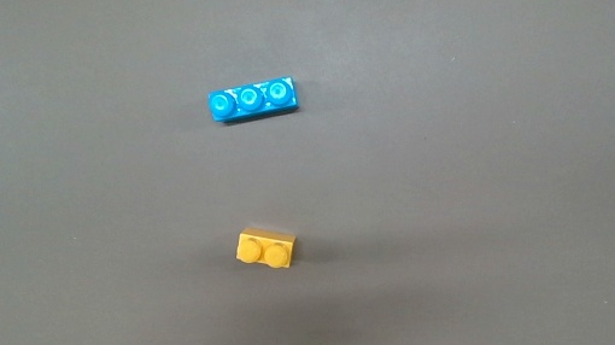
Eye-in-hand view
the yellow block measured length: 0.060m
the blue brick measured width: 0.033m
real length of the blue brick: 0.096m
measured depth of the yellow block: 0.541m
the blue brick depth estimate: 0.507m
